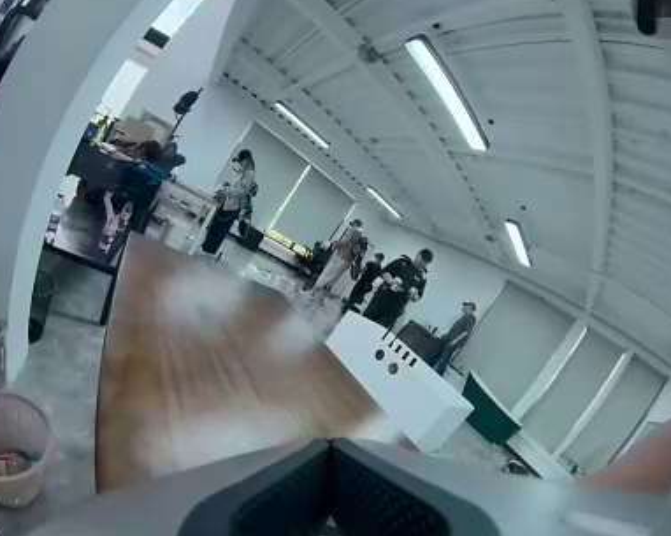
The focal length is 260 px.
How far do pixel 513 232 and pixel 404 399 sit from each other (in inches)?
101.07

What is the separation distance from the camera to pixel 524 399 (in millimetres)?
3433

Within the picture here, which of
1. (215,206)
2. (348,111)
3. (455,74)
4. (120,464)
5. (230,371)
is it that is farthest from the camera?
(348,111)

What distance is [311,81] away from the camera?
3.260 metres

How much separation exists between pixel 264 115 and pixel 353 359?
4.852m

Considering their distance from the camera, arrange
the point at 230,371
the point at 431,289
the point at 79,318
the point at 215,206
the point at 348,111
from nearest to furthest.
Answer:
the point at 230,371 → the point at 79,318 → the point at 215,206 → the point at 348,111 → the point at 431,289

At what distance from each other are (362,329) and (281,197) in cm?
360.2

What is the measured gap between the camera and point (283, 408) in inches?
15.60

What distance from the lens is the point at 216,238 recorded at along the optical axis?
3421 mm

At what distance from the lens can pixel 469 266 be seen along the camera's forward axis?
464.7 cm

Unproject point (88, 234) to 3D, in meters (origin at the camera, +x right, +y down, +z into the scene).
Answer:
(-1.472, -0.250, 1.249)

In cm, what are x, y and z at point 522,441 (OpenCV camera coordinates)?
(303.1, 265.0, 318.8)

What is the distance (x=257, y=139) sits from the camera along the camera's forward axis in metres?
4.937

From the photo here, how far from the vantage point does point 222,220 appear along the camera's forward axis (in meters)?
3.335

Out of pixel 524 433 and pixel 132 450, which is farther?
pixel 524 433

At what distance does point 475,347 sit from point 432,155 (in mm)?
3245

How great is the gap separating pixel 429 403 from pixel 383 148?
3.799m

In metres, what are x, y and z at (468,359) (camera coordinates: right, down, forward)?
(2.380, 1.572, 4.288)

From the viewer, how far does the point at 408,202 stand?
5031 mm

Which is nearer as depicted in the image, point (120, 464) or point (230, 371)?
point (120, 464)

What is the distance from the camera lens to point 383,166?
4.813m

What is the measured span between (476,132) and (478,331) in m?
3.481

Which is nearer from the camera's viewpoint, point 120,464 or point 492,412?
point 120,464
